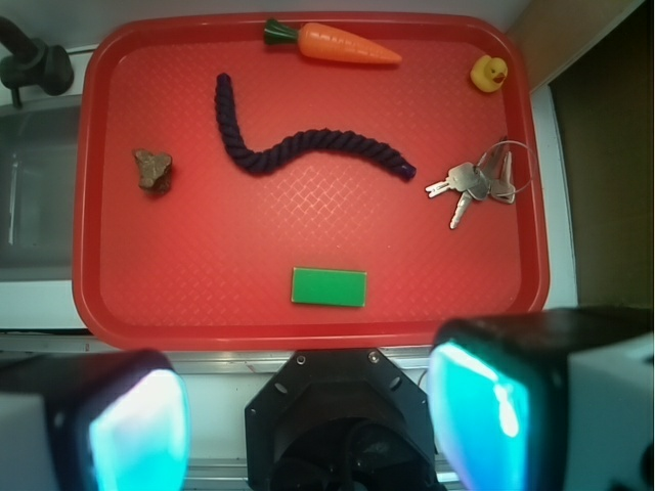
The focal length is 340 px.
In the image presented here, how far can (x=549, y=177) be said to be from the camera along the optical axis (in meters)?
0.330

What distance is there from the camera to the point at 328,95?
325mm

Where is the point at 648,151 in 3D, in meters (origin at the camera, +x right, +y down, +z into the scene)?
(0.268, -0.078, 0.236)

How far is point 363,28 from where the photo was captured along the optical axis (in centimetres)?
32.2

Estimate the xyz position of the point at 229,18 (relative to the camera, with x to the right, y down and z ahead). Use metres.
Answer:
(-0.079, -0.226, 0.316)

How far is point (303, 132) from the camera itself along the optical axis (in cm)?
31.5

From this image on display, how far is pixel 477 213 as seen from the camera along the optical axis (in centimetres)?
31.8

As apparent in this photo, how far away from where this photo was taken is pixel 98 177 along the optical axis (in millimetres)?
310

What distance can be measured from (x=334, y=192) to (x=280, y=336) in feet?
0.456

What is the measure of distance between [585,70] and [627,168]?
0.338ft

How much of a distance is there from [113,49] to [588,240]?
0.503m

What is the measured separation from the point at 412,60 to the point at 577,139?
0.180 m

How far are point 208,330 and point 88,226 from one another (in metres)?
0.146

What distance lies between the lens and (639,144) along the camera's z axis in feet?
0.802

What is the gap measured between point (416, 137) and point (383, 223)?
3.57 inches

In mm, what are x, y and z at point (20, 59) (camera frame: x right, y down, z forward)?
(-279, -183, 287)

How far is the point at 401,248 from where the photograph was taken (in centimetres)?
31.3

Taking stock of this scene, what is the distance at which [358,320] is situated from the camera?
30.7 centimetres
